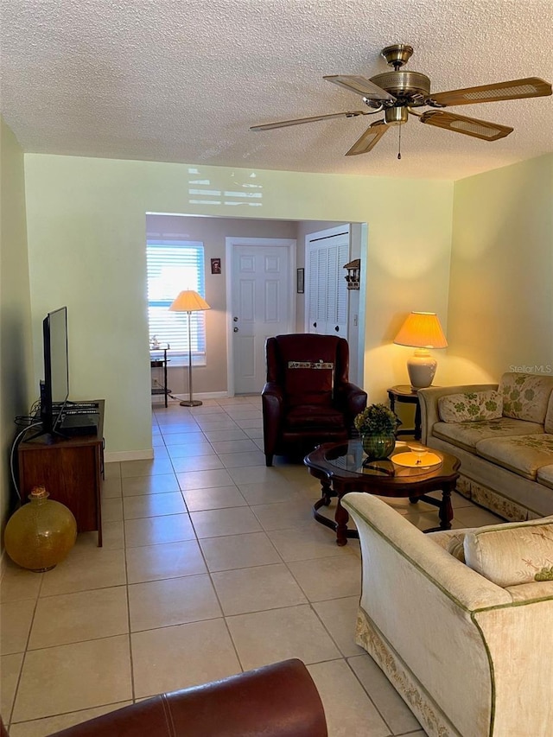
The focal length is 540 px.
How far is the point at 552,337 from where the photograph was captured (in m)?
4.09

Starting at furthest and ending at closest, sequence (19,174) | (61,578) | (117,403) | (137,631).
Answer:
1. (117,403)
2. (19,174)
3. (61,578)
4. (137,631)

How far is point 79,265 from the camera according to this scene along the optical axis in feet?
14.1

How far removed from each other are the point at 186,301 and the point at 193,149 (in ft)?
9.36

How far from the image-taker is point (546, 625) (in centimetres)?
146

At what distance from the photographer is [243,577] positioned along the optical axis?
9.09ft

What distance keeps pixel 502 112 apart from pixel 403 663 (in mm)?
2847

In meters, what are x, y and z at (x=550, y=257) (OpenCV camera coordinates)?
(2.05, -0.83, 4.07)

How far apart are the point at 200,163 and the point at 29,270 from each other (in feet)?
5.18

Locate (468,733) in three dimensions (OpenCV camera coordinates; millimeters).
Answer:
(545, 1033, 1543)

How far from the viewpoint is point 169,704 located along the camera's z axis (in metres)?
1.14

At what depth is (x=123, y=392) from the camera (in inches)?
179

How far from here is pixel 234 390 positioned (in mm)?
7438

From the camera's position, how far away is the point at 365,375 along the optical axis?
5.22m

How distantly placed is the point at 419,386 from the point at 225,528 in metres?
2.38

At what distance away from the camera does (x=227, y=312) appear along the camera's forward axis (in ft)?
23.7

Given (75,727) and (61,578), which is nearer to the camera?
(75,727)

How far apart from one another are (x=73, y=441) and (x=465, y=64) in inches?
107

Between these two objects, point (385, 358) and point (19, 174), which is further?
point (385, 358)

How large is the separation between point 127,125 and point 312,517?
2696 millimetres

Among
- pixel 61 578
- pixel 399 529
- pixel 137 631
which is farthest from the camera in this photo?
pixel 61 578

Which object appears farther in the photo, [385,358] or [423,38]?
[385,358]

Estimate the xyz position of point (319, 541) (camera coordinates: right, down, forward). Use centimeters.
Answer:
(25, 100, 315)
